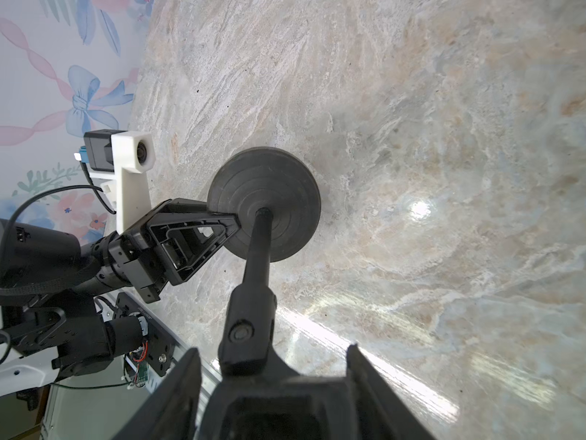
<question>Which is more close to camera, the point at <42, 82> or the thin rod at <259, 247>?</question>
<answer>the thin rod at <259, 247></answer>
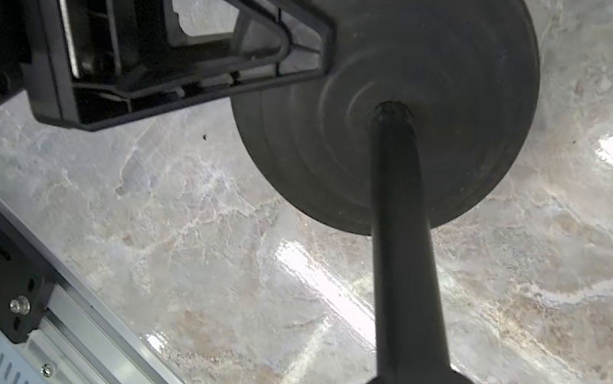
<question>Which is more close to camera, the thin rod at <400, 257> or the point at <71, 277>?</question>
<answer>the thin rod at <400, 257></answer>
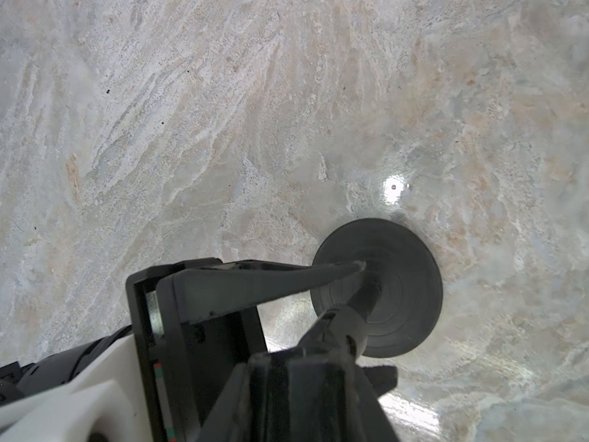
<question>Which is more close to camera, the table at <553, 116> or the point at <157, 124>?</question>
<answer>the table at <553, 116></answer>
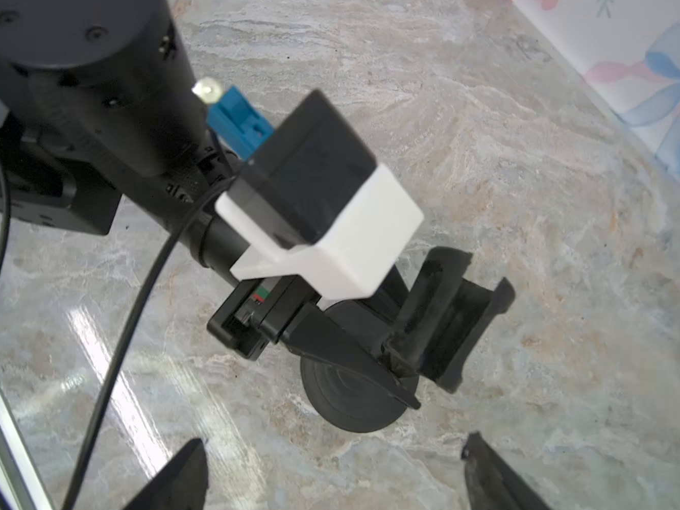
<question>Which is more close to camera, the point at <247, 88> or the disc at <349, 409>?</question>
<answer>the disc at <349, 409></answer>
